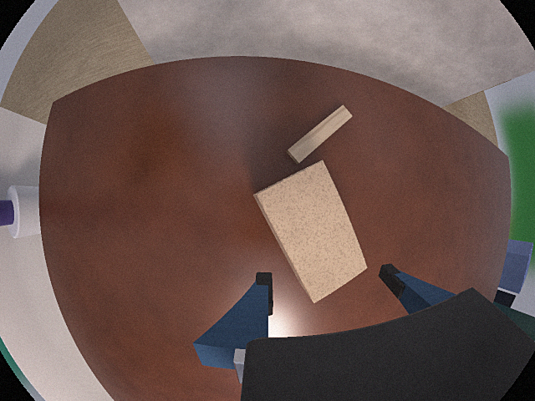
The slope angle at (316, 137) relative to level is 0 deg.
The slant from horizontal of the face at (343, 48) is 90 deg.
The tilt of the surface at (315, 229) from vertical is 90 deg.
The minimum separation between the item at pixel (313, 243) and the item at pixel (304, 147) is 0.007m.
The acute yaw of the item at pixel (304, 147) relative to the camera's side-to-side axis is 42 deg.
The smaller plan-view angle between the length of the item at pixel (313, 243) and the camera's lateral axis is 63 deg.
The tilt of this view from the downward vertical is 7 deg.
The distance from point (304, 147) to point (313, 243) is 0.088m.
